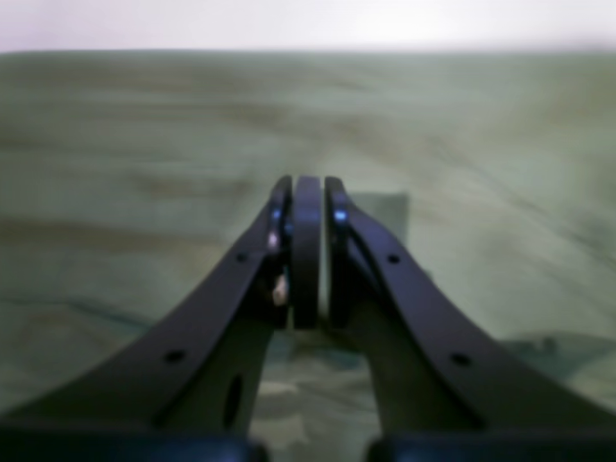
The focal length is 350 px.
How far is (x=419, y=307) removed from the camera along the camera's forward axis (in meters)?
0.067

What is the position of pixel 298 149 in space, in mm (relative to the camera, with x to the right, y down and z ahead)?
(-5, -44, 191)

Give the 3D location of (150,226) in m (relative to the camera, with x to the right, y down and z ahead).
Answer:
(-0.088, -0.003, 0.198)

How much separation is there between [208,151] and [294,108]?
0.052 m

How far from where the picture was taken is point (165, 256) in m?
0.201

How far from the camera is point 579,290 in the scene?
172mm

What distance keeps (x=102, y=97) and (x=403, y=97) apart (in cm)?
16.3

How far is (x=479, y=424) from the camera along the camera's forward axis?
0.046 m

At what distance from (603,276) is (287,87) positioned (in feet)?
0.604

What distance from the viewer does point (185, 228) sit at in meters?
0.197

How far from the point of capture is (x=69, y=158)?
0.662ft

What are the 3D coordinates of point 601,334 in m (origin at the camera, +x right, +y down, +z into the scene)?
(0.149, 0.052, 0.173)

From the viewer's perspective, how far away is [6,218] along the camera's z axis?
8.18 inches

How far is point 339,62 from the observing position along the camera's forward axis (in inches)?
6.85

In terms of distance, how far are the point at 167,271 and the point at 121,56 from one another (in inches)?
4.66

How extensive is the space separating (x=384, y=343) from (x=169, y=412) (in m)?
0.045

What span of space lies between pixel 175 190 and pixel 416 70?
0.139 m

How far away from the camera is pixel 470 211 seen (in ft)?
0.575
